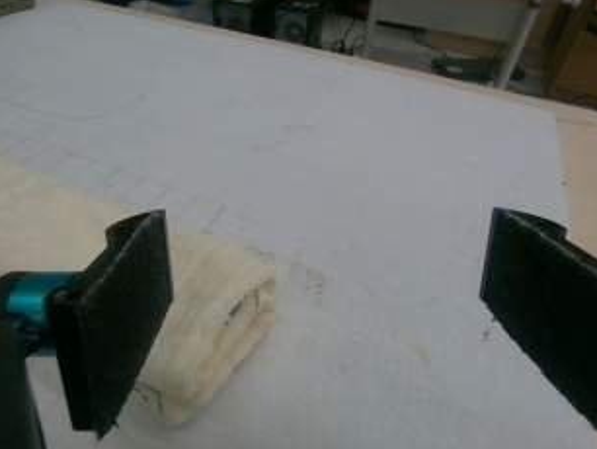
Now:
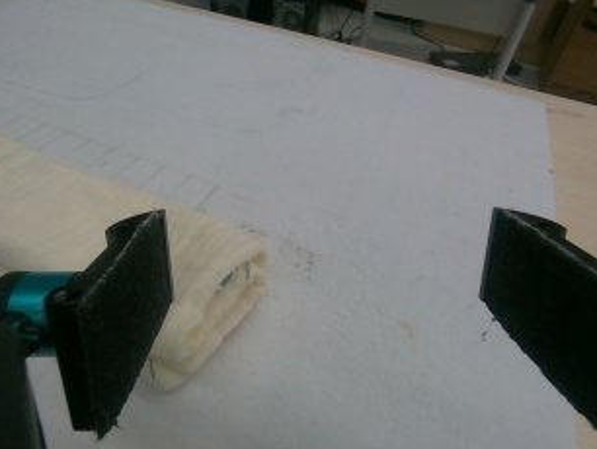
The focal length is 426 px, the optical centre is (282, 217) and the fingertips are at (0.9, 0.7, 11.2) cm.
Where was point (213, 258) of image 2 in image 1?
[221, 285]
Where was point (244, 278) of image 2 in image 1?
[254, 305]
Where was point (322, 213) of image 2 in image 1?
[331, 233]
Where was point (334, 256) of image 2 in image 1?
[344, 278]
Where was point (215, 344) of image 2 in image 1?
[225, 375]
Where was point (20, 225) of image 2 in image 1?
[24, 254]
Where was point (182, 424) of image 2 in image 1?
out of view
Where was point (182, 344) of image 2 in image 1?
[191, 379]
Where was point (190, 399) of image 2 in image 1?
[199, 433]
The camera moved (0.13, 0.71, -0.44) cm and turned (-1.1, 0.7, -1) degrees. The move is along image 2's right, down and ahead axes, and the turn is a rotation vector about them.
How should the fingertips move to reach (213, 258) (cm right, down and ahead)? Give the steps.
Match in image 1: (221, 285)
Lens distortion: small
Corrected for the turn = (221, 285) rotated by (1.1, -0.7, 1) degrees = (215, 276)
Shift in y = 276 - 258 = 18 px
Pixels from centre = 276 - 217 = 59 px
Depth = (focal length × move down - pixels from centre × move ahead) / shift = (426 × 0.71 - 59 × (-0.44)) / 18 = (302.46 - (-25.96)) / 18 = 328.42 / 18 = 18.2 cm
Right of the camera = (x - centre x) × depth / focal length = (213 - 282) × 18.2 / 426 = -2.9 cm
Down from the camera = (y - centre y) × depth / focal length = (258 - 217) × 18.2 / 426 = 1.8 cm
Offset = (right, down, depth) - fingertips = (-2.9, 1.8, 18.2) - (0.9, 0.7, 11.2) = (-3.8, 1.1, 7.0) cm
Between the fingers? no
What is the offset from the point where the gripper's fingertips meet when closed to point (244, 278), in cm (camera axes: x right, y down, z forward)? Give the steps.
Match in image 1: (254, 305)
Lens distortion: small
Corrected for the turn = (254, 305) rotated by (1.1, -0.7, 1) degrees = (247, 296)
Shift in y = 296 - 278 = 18 px
Pixels from centre = 296 - 217 = 79 px
Depth = (focal length × move down - pixels from centre × move ahead) / shift = (426 × 0.71 - 79 × (-0.44)) / 18 = (302.46 - (-34.76)) / 18 = 337.22 / 18 = 18.7 cm
Right of the camera = (x - centre x) × depth / focal length = (244 - 282) × 18.7 / 426 = -1.7 cm
Down from the camera = (y - centre y) × depth / focal length = (278 - 217) × 18.7 / 426 = 2.7 cm
Offset = (right, down, depth) - fingertips = (-1.7, 2.7, 18.7) - (0.9, 0.7, 11.2) = (-2.6, 2.0, 7.5) cm
Between the fingers? no
